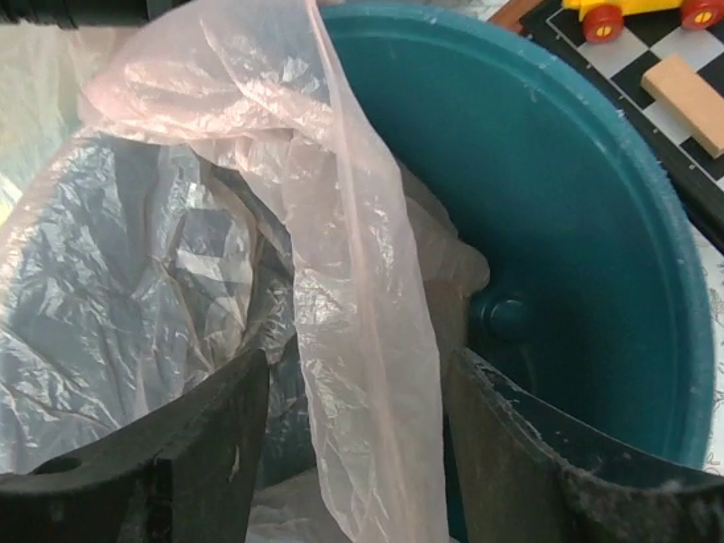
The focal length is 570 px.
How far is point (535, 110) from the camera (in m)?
0.196
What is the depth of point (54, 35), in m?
0.329
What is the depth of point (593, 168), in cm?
18.4
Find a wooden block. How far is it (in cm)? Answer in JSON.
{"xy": [674, 85], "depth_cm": 38.6}
